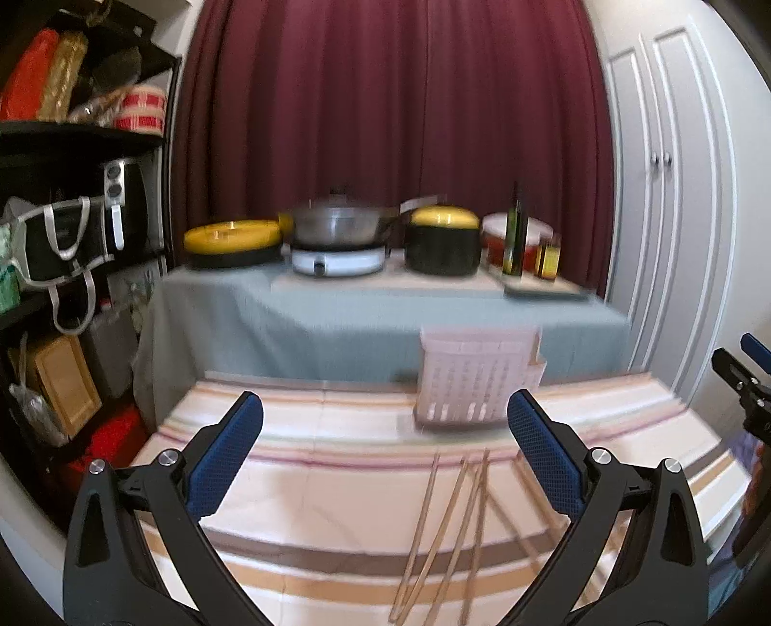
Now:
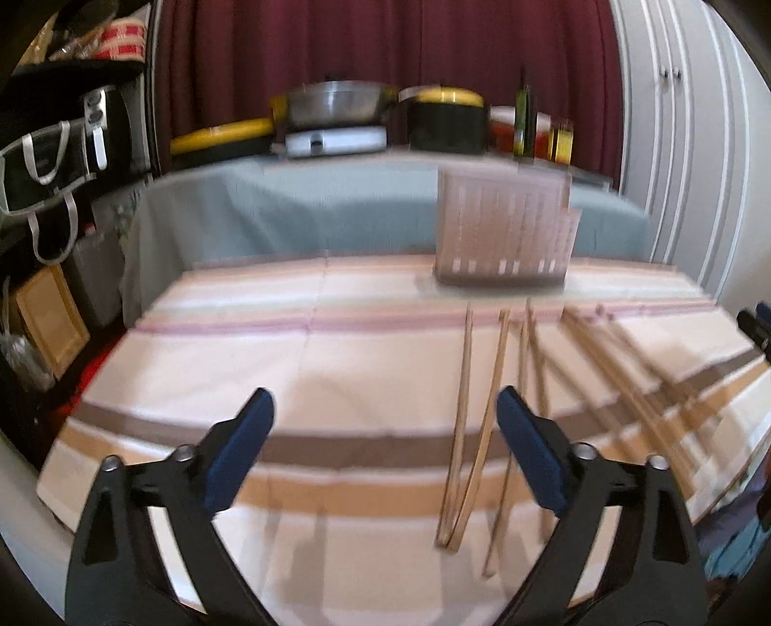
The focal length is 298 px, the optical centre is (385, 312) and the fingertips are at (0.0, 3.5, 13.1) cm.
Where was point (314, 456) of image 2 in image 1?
[312, 563]
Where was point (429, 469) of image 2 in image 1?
[390, 577]
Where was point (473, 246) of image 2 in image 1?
[446, 396]
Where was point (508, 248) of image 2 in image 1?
[476, 396]
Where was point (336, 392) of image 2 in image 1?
[328, 519]
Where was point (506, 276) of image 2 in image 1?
[473, 421]
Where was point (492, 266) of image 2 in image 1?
[461, 413]
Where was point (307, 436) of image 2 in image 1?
[307, 549]
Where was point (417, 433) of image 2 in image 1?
[383, 553]
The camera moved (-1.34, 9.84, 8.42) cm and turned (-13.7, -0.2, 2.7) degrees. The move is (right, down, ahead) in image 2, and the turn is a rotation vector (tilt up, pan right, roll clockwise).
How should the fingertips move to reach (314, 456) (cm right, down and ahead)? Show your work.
Match in image 1: (312, 563)
Lens distortion: too large to triangulate
Depth by eye ≈ 17.7 cm
Right of the camera ≈ -4.7 cm
Down from the camera ≈ 9.6 cm
Offset = (right, down, depth) - fingertips = (-4.7, 9.6, 17.7) - (0.0, 3.5, 13.1) = (-4.7, 6.1, 4.6) cm
If I closed now, would that point be between the fingertips? no
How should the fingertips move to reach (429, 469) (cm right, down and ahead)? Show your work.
Match in image 1: (390, 577)
Lens distortion: large, but it has little effect on this depth
Without the rotation = (390, 577) rotated by (13.7, 0.2, -2.7) degrees = (399, 470)
Parallax in x = 399 - 429 = -30 px
Pixels from centre = 399 - 385 = 14 px
Depth = (focal length * move right - pixels from centre * move ahead) / parallax = (298 * (-1.34) - 14 * 8.42) / (-30) = (-399.32 - 117.88) / (-30) = -517.2 / (-30) = 17.2 cm
Right of the camera ≈ 2.9 cm
Down from the camera ≈ 10.2 cm
Offset = (right, down, depth) - fingertips = (2.9, 10.2, 17.2) - (0.0, 3.5, 13.1) = (2.9, 6.7, 4.1) cm
If I closed now, would that point be between the fingertips? no
